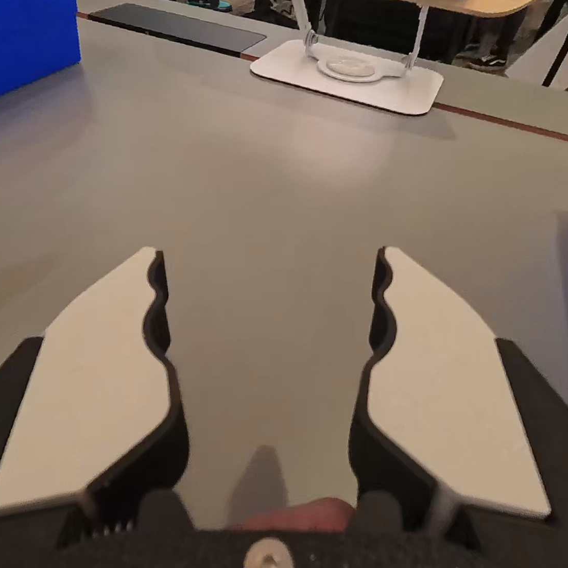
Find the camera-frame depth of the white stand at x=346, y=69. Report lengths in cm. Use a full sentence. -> The depth of the white stand at x=346, y=69 is 52.2 cm.
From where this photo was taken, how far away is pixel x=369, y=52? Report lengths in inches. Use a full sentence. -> The estimated depth of pixel x=369, y=52 from the camera is 24.2 in.
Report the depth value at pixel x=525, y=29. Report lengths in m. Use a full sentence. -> The range from the camera to pixel x=525, y=29 is 3.777 m.
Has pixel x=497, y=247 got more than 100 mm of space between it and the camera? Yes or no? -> Yes
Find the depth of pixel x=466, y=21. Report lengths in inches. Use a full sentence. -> The estimated depth of pixel x=466, y=21 from the camera is 57.1 in.
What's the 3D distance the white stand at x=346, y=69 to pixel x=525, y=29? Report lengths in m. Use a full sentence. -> The distance from the white stand at x=346, y=69 to pixel x=525, y=29 is 4.369 m.
